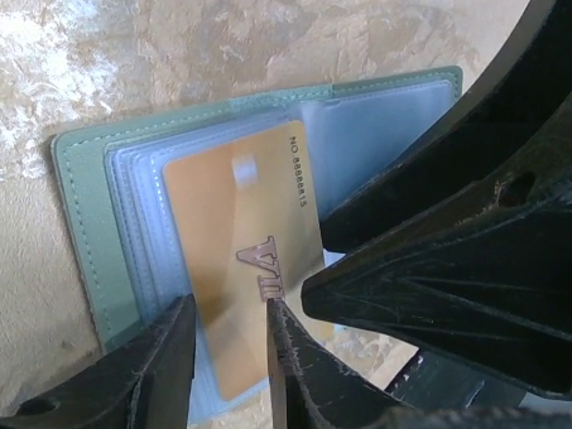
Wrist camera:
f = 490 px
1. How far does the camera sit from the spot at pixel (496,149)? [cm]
15.5 cm
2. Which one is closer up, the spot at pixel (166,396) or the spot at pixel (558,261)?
the spot at pixel (166,396)
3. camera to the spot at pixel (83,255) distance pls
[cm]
13.2 cm
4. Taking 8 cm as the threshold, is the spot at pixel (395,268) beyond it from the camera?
yes
